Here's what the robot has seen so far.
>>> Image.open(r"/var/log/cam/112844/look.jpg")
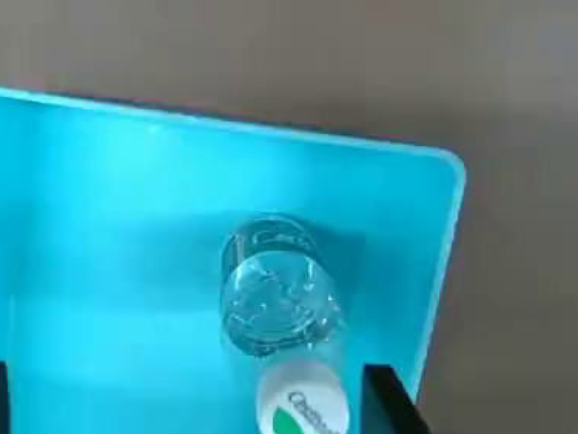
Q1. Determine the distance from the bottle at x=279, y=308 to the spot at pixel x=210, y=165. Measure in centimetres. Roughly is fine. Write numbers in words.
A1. twelve centimetres

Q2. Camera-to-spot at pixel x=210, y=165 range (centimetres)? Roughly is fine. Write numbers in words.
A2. thirty-six centimetres

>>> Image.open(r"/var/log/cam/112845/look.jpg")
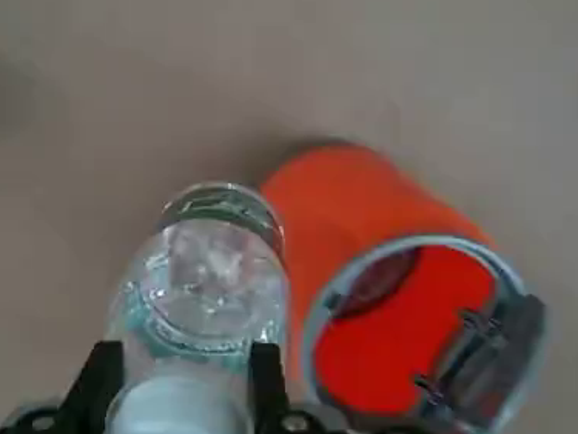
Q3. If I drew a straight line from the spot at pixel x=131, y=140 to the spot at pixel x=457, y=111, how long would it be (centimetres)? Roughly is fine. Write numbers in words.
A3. thirty-one centimetres

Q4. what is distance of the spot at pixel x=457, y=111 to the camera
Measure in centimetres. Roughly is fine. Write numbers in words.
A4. sixty centimetres

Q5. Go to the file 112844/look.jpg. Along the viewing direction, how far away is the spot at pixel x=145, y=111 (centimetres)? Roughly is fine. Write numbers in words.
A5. twenty-six centimetres

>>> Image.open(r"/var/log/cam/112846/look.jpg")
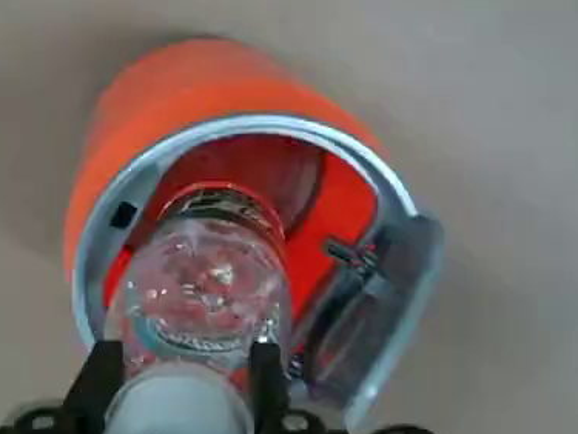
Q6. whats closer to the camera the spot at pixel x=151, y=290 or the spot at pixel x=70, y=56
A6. the spot at pixel x=151, y=290

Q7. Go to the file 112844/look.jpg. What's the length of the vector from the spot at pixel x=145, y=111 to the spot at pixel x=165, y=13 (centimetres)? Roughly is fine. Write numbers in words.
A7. eleven centimetres

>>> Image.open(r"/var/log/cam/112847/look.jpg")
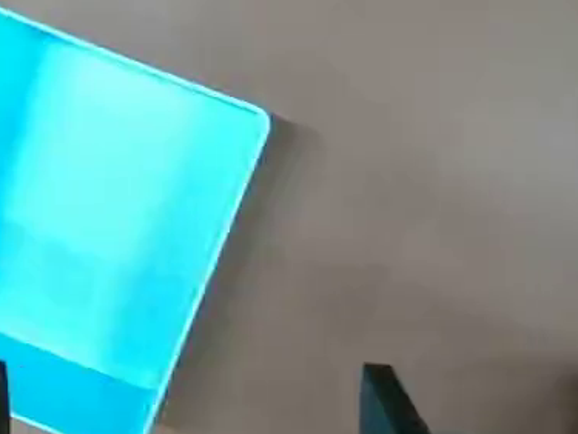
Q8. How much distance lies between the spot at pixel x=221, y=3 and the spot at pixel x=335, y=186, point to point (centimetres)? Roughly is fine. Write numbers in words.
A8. twenty centimetres

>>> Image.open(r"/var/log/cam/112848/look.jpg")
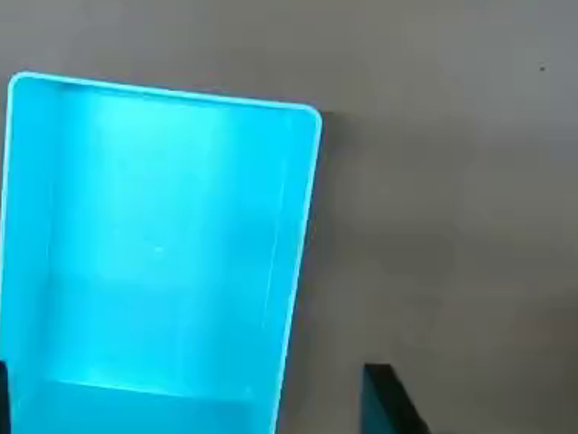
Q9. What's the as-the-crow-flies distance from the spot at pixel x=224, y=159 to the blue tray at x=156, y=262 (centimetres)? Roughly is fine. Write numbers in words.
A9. twelve centimetres

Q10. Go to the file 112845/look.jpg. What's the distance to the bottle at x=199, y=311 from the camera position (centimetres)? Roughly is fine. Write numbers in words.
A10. seventeen centimetres

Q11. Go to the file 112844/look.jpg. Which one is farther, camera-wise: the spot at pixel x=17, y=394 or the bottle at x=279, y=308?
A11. the spot at pixel x=17, y=394

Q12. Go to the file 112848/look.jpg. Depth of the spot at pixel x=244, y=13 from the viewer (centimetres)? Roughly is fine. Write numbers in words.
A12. fifty-three centimetres

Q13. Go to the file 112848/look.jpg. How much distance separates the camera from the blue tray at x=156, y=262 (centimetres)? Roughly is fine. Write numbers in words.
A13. fifty-seven centimetres

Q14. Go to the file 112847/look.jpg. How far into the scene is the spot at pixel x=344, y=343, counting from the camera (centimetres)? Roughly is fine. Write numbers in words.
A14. sixty centimetres

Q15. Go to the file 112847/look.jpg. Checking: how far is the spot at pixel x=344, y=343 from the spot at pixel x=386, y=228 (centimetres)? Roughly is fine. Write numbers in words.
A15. twelve centimetres

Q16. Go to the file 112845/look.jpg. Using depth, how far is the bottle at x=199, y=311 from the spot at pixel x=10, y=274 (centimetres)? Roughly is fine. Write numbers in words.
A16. forty-six centimetres

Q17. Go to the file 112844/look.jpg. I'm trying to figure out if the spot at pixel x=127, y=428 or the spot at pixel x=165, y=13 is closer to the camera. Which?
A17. the spot at pixel x=165, y=13

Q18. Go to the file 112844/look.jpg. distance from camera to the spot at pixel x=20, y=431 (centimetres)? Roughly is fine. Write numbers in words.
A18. thirty-nine centimetres

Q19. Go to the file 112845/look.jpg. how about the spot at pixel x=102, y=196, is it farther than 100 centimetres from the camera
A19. no

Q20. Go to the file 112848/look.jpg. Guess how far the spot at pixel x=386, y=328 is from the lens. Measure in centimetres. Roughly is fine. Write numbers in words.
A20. sixty-one centimetres

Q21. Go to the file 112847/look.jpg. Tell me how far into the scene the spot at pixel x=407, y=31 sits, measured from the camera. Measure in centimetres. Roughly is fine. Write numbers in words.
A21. fifty-three centimetres

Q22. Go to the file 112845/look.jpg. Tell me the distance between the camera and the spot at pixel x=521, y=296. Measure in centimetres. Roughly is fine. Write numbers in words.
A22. forty-one centimetres

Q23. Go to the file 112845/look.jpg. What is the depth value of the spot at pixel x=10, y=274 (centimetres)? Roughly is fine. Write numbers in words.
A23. fifty-five centimetres

